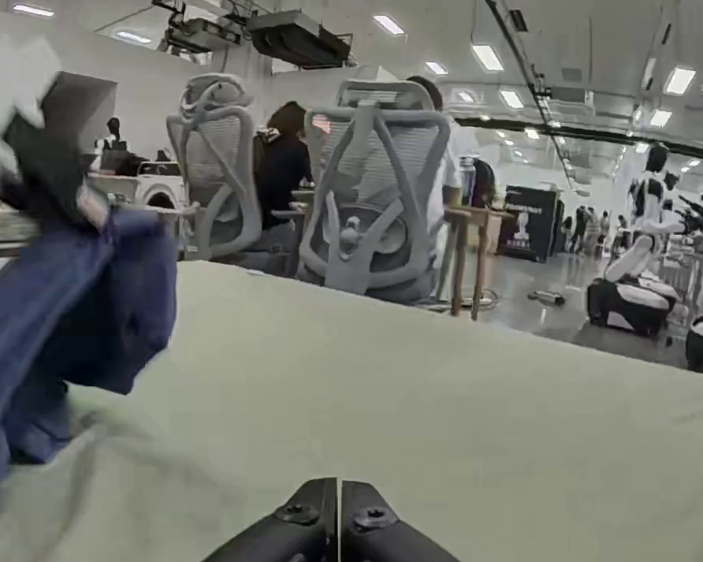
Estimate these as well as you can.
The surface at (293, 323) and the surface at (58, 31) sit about 6.842 metres from each other.
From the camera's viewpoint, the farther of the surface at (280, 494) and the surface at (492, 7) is the surface at (492, 7).
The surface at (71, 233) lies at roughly 0.297 metres from the camera.
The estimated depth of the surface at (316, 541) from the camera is 0.083 metres.
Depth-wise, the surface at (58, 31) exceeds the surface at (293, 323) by 4.082 metres.
